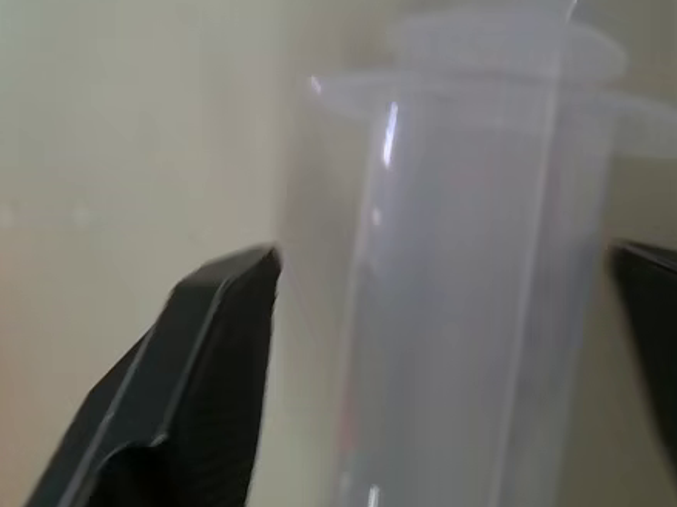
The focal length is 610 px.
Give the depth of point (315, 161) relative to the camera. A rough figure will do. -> 12 centimetres
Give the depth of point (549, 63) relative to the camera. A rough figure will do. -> 9 centimetres
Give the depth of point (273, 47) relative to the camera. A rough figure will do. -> 13 centimetres
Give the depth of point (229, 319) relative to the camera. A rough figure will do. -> 7 centimetres
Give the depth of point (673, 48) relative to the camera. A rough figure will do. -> 9 centimetres
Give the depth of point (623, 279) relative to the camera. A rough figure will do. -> 8 centimetres
